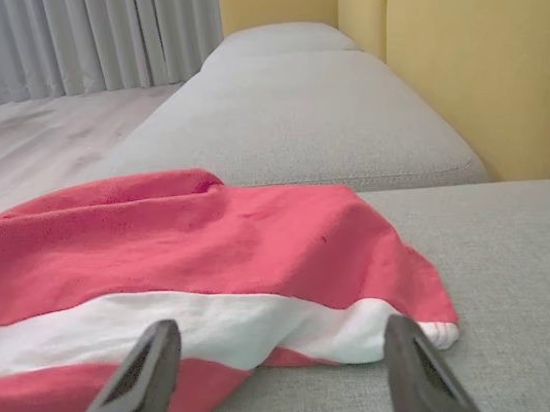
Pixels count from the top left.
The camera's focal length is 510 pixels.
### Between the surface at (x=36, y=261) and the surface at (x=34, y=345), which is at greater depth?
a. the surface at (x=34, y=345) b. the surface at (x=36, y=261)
b.

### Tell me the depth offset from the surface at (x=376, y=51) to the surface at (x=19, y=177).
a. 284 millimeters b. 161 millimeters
a.

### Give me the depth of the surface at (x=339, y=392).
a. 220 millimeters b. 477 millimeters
a.

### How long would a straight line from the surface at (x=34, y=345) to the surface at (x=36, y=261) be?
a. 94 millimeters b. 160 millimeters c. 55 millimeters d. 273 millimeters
c.

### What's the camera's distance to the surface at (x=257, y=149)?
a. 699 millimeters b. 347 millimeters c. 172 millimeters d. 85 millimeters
a.

